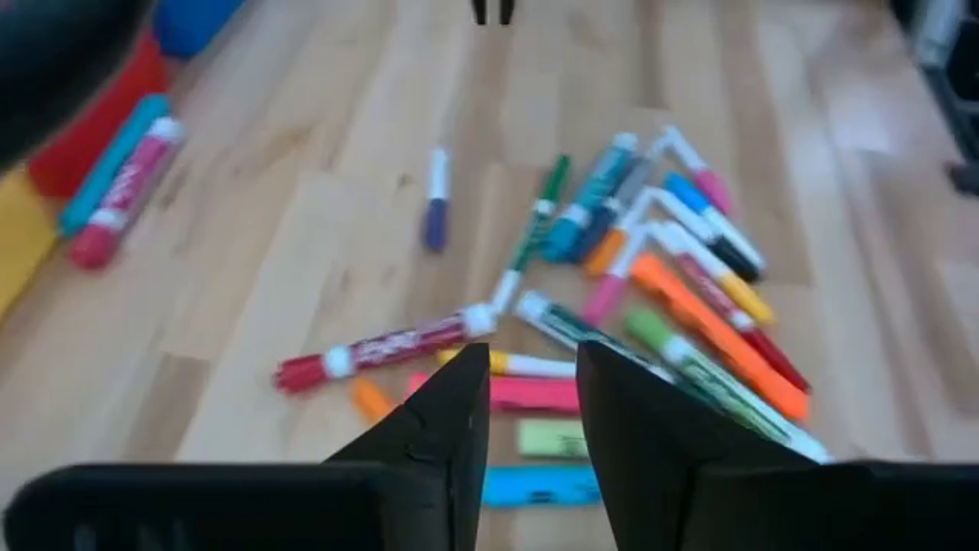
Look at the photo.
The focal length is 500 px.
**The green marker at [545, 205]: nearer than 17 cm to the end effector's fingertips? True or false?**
false

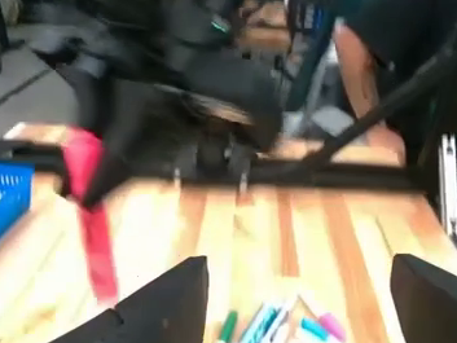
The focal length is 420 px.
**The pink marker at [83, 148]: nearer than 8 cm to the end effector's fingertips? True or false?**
false

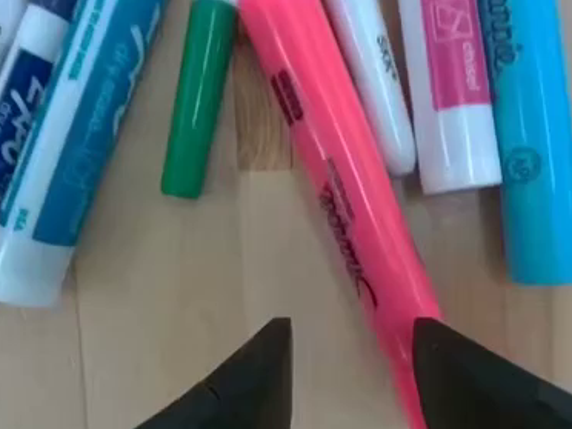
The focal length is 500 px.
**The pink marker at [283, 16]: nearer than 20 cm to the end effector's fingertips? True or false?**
true

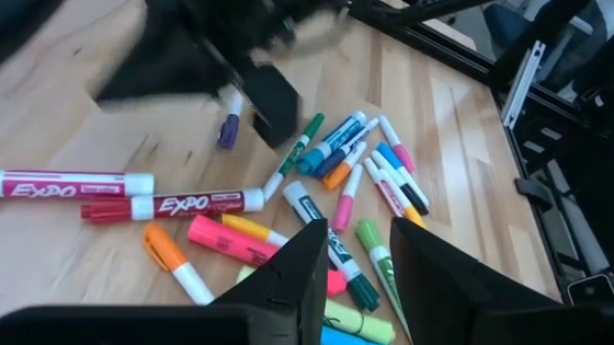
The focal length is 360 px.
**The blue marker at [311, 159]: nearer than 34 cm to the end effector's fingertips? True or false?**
true

